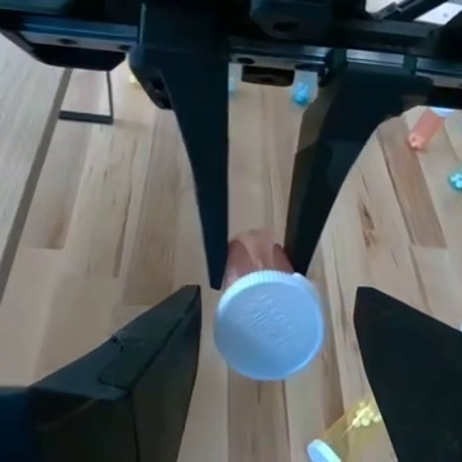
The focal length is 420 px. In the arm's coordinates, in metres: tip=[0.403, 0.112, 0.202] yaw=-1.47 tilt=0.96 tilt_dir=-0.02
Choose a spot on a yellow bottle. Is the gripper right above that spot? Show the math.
Yellow bottle: pixel (352, 434)
Spot straight below the gripper: (286, 306)
Error right in the image ≈ 0.100 m
Error up in the image ≈ 0.003 m
Image right, in the arm's axes = (cos(yaw), sin(yaw)) = (cos(-1.47), sin(-1.47)) = (0.101, -0.995)
Image up, in the arm's axes = (-sin(yaw), cos(yaw)) = (0.995, 0.101)
Move = error right · image right + error up · image up = 0.100 · (0.101, -0.995) + 0.003 · (0.995, 0.101) = (0.013, -0.099) m
Goal = tip + move = (0.403, 0.112) + (0.013, -0.099) = (0.416, 0.013) m
Distance to move = √(0.013² + (-0.099)²) = 0.100 m
Lined up (within 0.02 m)? 0.100 ≥ 0.02, so no
